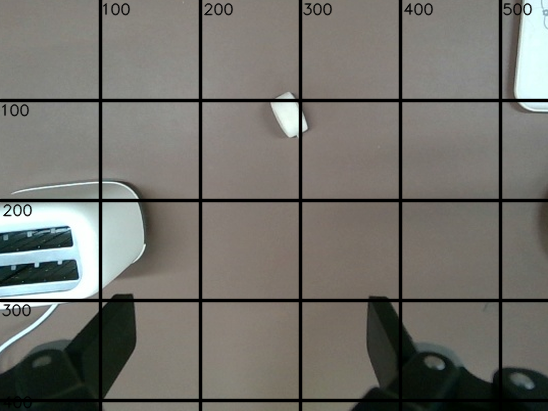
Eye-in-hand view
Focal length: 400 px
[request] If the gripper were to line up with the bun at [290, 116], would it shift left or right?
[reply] right
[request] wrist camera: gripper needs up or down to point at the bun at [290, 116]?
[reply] up
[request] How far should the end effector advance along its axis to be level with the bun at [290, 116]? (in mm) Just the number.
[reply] 408
